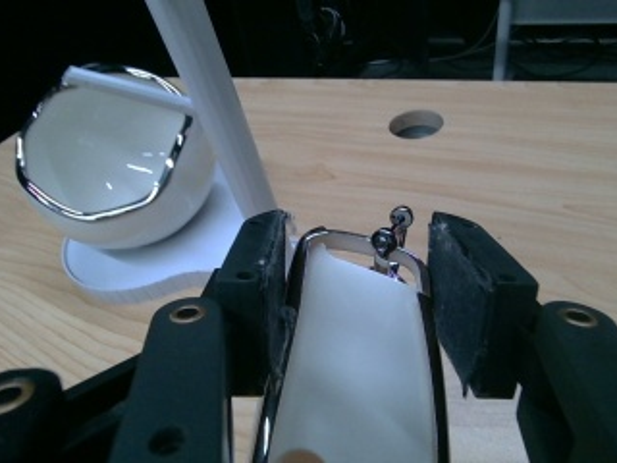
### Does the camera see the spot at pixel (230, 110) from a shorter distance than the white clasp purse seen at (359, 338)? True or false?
false

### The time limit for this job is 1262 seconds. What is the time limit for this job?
1262 seconds

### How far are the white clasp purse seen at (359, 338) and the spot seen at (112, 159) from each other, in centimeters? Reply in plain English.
The distance of the white clasp purse seen at (359, 338) from the spot seen at (112, 159) is about 32.3 cm.

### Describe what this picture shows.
A dark gripper is around a white item with a shiny metal frame and two small metal balls, above a light wood table with a round hole and a white, silver-rimmed bowl-like object on a white stand.

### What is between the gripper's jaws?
A white item with a shiny metal frame

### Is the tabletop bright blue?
No, it is light wood

